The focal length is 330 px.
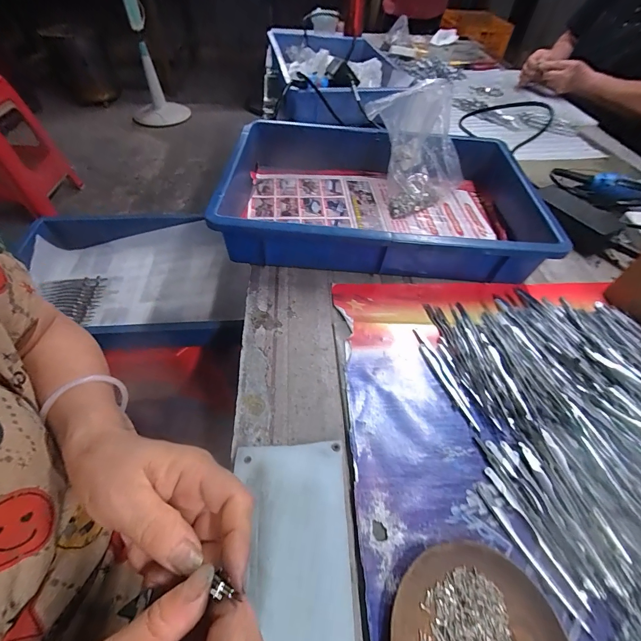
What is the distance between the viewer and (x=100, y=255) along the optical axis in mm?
657

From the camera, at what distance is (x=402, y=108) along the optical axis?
497 mm

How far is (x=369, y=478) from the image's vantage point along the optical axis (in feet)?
0.920

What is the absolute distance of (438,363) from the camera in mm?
358

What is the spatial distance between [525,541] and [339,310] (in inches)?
10.71

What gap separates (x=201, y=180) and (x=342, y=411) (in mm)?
1687

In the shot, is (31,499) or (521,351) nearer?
(31,499)

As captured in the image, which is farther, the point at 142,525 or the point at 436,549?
the point at 436,549

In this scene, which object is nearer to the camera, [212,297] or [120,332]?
[120,332]

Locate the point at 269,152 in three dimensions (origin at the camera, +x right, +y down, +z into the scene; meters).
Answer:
(-0.089, -0.293, 0.569)

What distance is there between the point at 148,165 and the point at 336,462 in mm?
2047

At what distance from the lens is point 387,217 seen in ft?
1.692

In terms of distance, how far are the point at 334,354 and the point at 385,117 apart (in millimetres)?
391

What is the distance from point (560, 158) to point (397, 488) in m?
0.784

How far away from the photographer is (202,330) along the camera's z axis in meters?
0.496

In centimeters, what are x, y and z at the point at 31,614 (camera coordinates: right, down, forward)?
(-19.5, 19.8, 22.0)

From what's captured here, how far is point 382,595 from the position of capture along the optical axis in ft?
0.763

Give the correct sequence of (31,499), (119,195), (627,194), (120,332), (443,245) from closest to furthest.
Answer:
1. (31,499)
2. (443,245)
3. (120,332)
4. (627,194)
5. (119,195)

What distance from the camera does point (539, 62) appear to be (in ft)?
2.775

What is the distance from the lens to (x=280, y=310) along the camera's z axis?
39.3 centimetres

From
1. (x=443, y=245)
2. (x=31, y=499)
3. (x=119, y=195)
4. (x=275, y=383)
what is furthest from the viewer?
(x=119, y=195)

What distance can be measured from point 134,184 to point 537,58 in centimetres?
163.2

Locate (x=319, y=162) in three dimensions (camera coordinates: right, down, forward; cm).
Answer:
(-0.2, -28.5, 58.7)
